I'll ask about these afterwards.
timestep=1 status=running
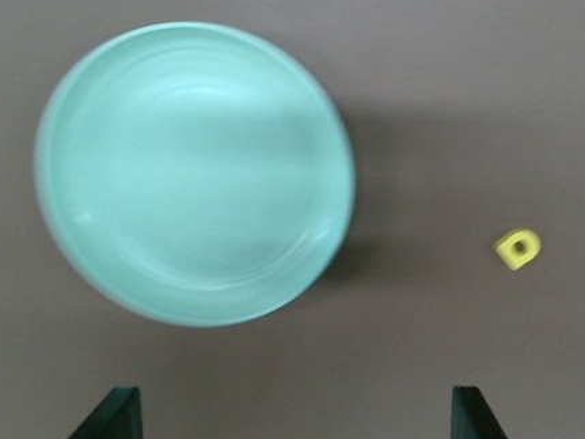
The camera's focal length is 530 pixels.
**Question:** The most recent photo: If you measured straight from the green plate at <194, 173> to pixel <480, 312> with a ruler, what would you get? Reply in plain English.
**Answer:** Around 22.8 centimetres.

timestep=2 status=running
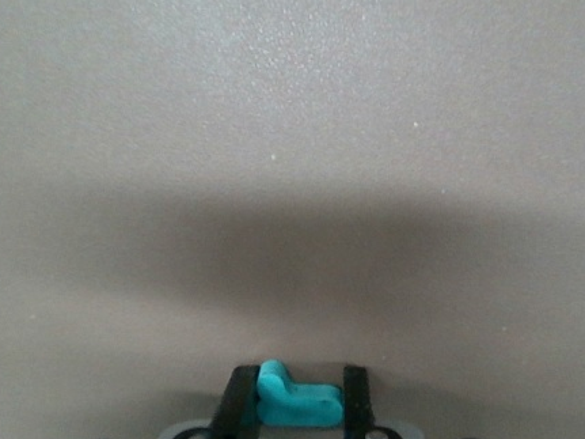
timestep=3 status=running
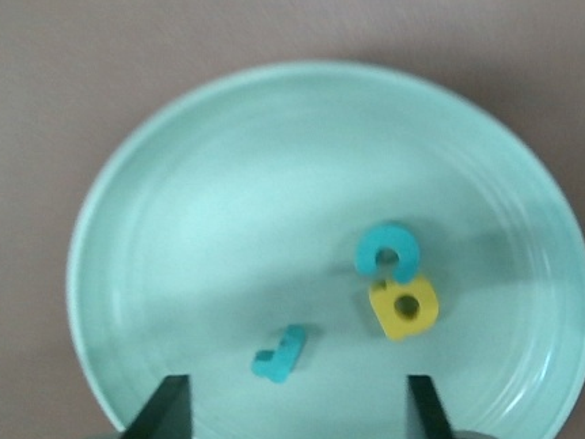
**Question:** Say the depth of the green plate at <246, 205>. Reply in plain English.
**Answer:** Roughly 20.6 centimetres.

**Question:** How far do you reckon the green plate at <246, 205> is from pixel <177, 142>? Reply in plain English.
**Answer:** Close to 3.6 centimetres.

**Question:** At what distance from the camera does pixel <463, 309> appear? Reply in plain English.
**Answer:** Around 20.6 centimetres.

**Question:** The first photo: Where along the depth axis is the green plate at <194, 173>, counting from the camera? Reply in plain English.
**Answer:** Depth: 35.6 centimetres.

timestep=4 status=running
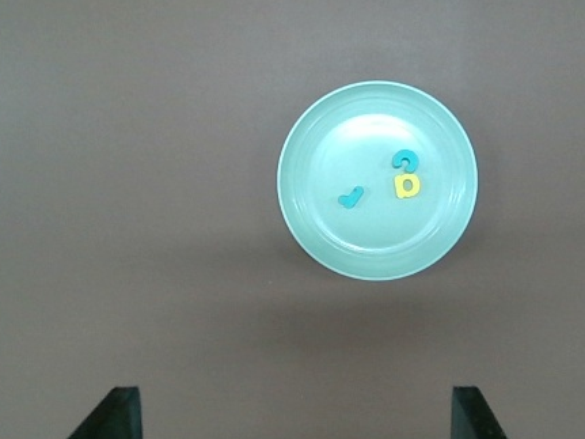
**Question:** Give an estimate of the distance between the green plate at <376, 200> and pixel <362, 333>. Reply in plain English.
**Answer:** Approximately 14.5 centimetres.

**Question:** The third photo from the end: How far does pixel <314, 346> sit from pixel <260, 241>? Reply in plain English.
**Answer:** About 3.5 centimetres, straight-line.

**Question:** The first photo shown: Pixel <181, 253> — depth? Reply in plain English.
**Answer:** It's roughly 37.4 centimetres from the lens.

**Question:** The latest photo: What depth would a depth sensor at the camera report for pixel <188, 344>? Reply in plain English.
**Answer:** It's roughly 58.9 centimetres from the lens.

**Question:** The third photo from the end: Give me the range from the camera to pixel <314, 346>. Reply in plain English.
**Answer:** About 15.7 centimetres from the camera.

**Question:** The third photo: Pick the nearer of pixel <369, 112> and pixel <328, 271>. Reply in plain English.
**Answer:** I'd say pixel <369, 112>.

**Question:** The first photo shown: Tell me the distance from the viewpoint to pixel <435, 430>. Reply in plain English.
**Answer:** Pixel <435, 430> sits about 41.6 centimetres away.

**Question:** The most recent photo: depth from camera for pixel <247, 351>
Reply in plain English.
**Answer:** Looks like 58.2 centimetres.

